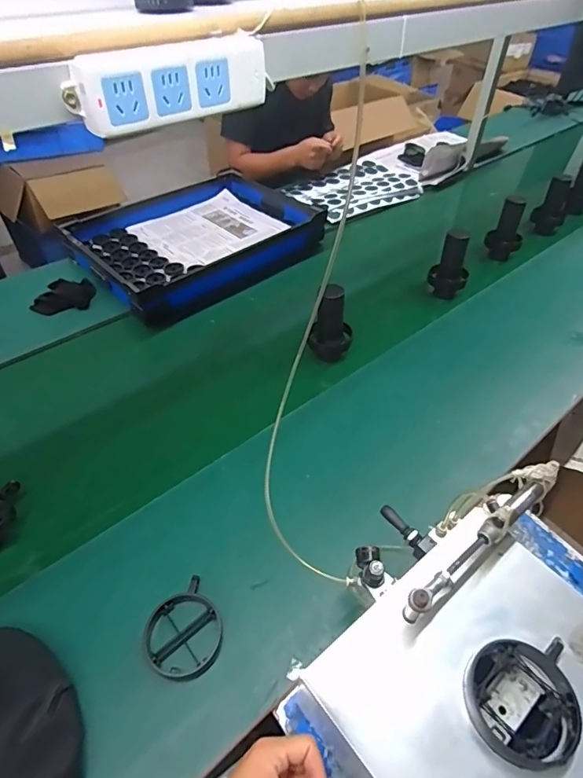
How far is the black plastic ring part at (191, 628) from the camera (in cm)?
59.3
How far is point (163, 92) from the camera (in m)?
0.376
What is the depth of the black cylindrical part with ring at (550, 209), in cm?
135.4
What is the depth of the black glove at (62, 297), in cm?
110.2
